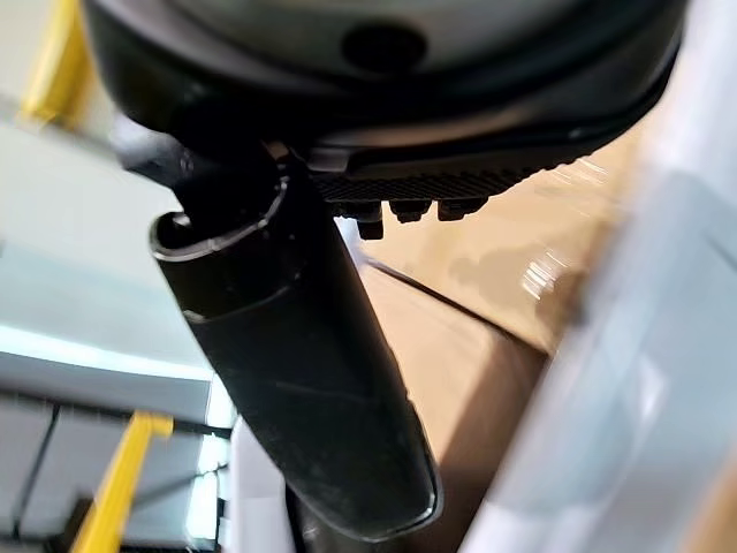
> Given the spot at pixel [502, 60] and the spot at pixel [274, 343], return the one closer to the camera.
The spot at pixel [502, 60]
> Looking from the camera, how much further away is the spot at pixel [469, 282] than the spot at pixel [177, 277]? Use m.
0.265 m
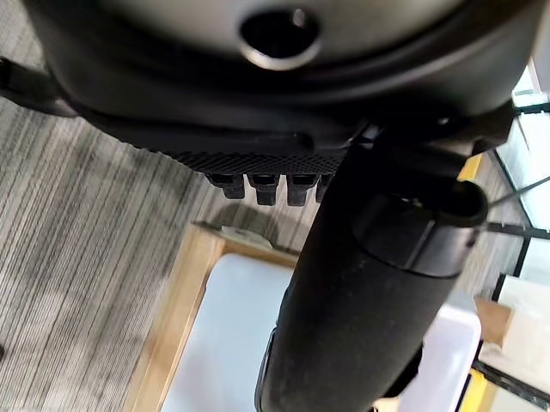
> Given the spot at pixel [362, 338] and the spot at pixel [168, 287], return the one closer to the camera.
The spot at pixel [362, 338]
